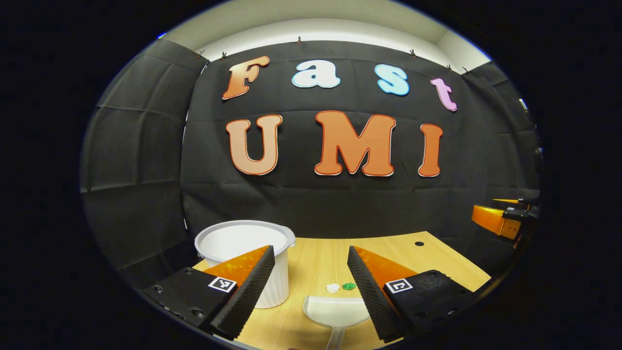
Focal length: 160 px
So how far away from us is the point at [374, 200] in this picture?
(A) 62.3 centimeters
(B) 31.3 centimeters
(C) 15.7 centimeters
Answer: A
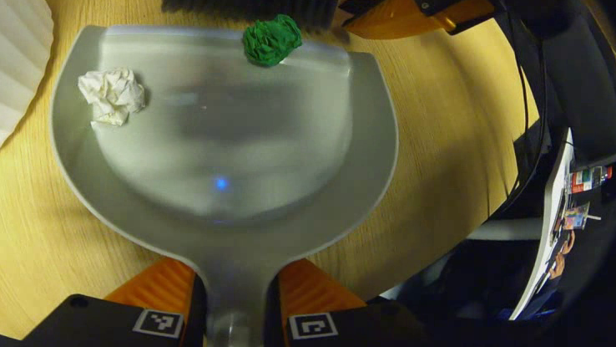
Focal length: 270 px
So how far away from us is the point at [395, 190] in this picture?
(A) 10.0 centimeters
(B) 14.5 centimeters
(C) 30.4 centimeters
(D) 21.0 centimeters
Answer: D
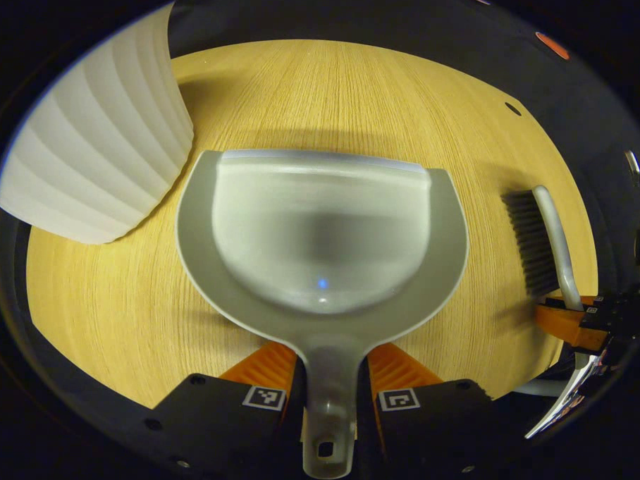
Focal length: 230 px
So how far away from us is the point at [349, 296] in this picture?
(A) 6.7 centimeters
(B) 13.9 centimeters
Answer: B
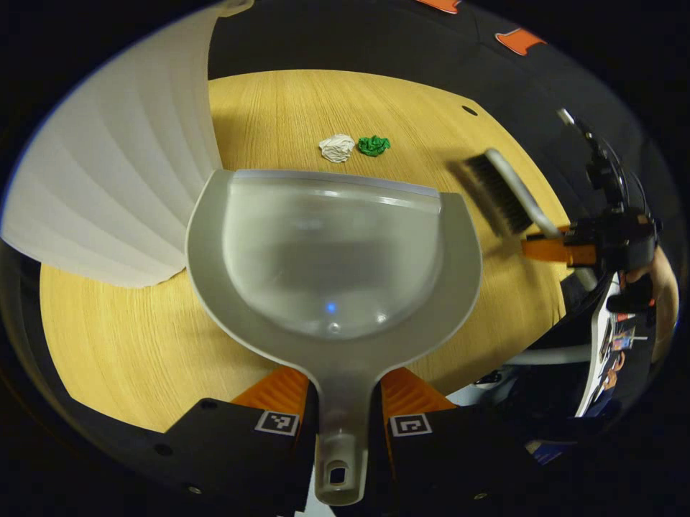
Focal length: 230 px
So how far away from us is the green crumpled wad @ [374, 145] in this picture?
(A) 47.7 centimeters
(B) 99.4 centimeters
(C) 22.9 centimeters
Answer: C
